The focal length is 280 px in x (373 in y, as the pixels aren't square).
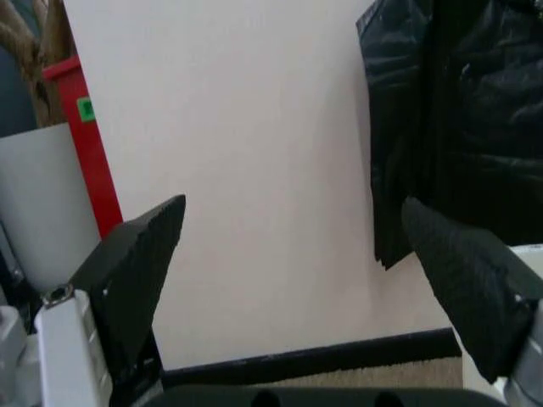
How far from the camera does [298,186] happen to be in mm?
517

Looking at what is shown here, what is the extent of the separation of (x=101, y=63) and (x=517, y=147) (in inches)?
26.47

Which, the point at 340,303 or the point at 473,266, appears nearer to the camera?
the point at 473,266

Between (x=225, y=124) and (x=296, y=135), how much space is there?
12.9cm

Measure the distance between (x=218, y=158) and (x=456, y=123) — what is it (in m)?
0.40

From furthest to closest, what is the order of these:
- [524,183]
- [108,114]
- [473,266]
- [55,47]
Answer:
1. [55,47]
2. [108,114]
3. [524,183]
4. [473,266]

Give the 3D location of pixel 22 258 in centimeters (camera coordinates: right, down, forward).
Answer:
(-71.8, 11.7, 79.2)

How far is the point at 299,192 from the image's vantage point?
0.52 m

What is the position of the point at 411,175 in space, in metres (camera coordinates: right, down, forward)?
(0.235, -0.037, 0.454)

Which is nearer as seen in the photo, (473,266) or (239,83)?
(473,266)

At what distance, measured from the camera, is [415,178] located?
1.499 feet

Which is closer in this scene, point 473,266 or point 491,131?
point 473,266

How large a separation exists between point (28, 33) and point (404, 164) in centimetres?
103.6

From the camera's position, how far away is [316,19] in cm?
44.7

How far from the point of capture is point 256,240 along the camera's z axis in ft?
1.80

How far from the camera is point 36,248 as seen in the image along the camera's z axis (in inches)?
30.35

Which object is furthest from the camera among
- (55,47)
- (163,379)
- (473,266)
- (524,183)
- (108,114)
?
(55,47)

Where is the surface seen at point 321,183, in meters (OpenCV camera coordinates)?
(0.097, -0.029, 0.514)

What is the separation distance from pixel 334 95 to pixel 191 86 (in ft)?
0.82

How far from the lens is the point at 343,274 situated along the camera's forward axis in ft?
1.83

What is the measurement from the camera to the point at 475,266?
8.5 centimetres

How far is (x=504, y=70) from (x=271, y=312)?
1.614ft

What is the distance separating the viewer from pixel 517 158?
1.309 feet
